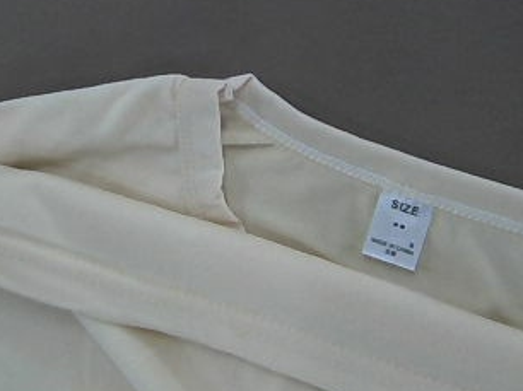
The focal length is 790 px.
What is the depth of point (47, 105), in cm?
33.6
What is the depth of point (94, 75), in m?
0.33
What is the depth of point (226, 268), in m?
0.31
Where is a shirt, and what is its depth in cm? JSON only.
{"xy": [164, 284], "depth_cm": 31.7}
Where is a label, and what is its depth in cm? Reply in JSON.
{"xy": [400, 221], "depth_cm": 30.1}
